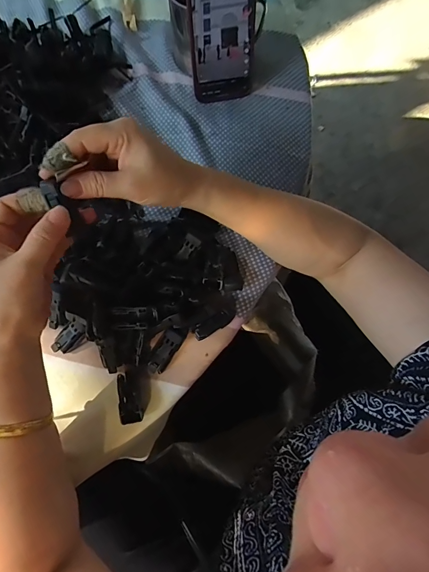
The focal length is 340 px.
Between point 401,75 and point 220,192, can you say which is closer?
point 220,192

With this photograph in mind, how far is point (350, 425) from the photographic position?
31.1cm

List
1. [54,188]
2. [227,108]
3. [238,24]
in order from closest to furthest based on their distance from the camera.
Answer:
[54,188]
[238,24]
[227,108]

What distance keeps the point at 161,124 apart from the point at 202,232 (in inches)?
6.69

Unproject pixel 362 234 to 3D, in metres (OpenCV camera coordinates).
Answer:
(0.156, -0.054, 0.359)

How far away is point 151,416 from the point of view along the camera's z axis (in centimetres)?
33.1

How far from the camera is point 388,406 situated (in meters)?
0.287

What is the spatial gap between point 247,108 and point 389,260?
27.2 centimetres

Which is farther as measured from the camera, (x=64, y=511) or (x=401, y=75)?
(x=401, y=75)

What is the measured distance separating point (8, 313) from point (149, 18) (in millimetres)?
507

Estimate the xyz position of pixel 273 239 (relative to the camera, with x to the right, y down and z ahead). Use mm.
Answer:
(60, -48, 349)

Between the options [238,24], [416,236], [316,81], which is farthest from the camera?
[316,81]

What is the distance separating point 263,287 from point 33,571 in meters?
0.307

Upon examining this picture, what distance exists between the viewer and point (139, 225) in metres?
0.392

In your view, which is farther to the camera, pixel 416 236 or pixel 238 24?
pixel 416 236

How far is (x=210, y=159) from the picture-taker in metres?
0.422

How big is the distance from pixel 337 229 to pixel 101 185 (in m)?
0.234

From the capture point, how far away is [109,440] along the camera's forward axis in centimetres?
32.2

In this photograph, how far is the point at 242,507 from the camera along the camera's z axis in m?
0.339

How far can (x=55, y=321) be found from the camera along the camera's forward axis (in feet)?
1.120

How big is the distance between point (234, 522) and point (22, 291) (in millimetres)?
293

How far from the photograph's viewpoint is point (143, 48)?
48.5 centimetres

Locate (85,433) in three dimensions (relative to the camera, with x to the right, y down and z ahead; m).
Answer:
(-0.123, 0.140, 0.324)
